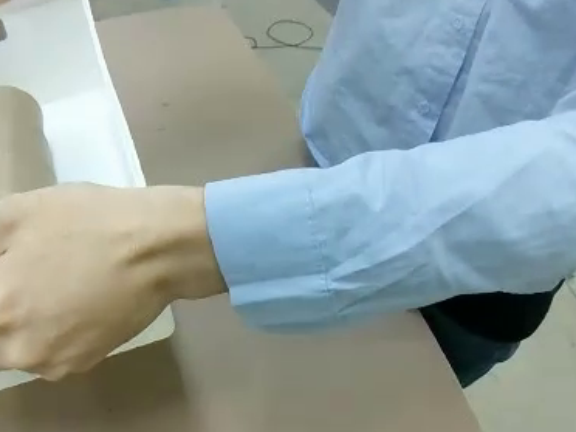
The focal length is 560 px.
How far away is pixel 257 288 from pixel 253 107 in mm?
506

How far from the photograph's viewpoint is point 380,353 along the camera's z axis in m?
0.49

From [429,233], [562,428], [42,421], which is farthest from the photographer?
[562,428]

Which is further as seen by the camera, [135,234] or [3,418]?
[3,418]

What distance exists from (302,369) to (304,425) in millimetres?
53

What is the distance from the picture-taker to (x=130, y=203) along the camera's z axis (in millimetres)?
260

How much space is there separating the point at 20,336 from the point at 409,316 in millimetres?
366

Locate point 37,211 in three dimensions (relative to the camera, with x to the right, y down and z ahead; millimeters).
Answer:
(-120, -4, 254)

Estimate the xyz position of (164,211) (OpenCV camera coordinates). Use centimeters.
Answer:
(-5.7, -0.3, 25.9)

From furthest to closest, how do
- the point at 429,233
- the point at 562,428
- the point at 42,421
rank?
the point at 562,428
the point at 42,421
the point at 429,233

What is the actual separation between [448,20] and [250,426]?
0.38m

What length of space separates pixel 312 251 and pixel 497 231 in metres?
0.09

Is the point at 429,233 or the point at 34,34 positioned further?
the point at 34,34

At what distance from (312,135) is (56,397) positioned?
408 millimetres

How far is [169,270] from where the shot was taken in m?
0.26

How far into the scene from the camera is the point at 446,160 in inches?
10.34

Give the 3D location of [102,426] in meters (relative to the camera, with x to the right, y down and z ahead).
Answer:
(-0.161, 0.186, 0.456)

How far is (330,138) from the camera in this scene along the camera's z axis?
0.63 metres

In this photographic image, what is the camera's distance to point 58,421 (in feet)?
1.51

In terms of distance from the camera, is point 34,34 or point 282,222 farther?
point 34,34

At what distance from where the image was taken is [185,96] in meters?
0.77

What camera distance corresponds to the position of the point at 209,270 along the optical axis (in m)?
0.27

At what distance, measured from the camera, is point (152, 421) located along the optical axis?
0.46 meters
